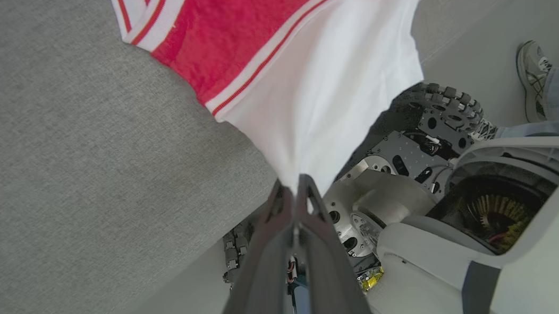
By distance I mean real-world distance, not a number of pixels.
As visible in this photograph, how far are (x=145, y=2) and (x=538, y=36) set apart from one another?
155.8 centimetres

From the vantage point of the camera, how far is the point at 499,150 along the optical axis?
0.927 feet

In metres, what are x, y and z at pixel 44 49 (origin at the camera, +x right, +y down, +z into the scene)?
(-0.151, -0.070, 0.173)

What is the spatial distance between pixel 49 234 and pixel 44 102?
0.09 meters

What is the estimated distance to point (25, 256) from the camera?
0.608ft

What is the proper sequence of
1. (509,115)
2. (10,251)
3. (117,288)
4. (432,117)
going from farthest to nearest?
(509,115) → (432,117) → (117,288) → (10,251)

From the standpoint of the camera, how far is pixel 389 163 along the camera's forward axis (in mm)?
578

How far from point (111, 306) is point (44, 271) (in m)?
0.06

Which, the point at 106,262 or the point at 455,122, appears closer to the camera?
the point at 106,262

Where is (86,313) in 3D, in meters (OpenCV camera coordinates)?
(-0.154, 0.125, 0.208)

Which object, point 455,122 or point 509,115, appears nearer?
point 455,122

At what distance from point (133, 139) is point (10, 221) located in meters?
0.10

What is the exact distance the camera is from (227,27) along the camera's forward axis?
0.18 m

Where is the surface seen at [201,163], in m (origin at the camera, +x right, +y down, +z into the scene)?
(-0.065, 0.005, 0.221)

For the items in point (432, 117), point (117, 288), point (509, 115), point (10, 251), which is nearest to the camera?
point (10, 251)

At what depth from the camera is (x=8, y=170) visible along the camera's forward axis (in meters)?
0.17

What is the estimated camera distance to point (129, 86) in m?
0.19

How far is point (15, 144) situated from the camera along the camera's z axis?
6.86 inches

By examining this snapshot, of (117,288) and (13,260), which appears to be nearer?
(13,260)

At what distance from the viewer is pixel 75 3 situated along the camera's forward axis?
0.17m

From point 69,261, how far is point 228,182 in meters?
0.13

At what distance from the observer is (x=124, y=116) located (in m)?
0.19

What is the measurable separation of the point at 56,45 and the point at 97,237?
0.447ft
